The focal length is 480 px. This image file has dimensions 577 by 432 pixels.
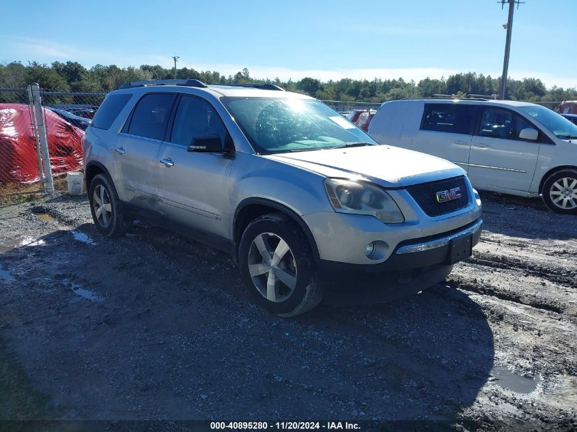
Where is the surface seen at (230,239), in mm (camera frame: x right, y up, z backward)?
(-531, -219, -4391)

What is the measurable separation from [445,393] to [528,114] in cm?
664

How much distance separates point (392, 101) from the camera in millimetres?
9938

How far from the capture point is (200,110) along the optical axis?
484 centimetres

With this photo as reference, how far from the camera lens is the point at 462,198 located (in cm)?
410

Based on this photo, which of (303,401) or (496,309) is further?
(496,309)

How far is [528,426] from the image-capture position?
2.75 metres

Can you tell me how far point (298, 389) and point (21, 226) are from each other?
5868 millimetres

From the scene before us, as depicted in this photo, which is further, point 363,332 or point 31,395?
point 363,332

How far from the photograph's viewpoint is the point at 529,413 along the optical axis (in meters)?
2.87

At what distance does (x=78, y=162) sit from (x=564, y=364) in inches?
433

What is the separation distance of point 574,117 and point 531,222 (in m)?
6.62

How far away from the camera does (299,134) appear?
4.65 meters

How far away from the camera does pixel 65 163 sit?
11.2 m

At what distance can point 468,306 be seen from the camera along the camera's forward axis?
4273mm

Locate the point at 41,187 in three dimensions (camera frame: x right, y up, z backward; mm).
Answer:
(-4851, 563, -9422)

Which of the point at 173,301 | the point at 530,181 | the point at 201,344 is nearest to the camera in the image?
the point at 201,344

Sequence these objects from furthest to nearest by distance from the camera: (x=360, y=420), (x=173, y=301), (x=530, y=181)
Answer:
1. (x=530, y=181)
2. (x=173, y=301)
3. (x=360, y=420)

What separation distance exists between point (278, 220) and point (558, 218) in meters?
5.75

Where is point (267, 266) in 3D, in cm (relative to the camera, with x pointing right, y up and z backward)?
(-18, -42, -399)

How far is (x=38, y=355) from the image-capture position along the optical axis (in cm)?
352

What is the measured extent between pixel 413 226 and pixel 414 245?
140 mm
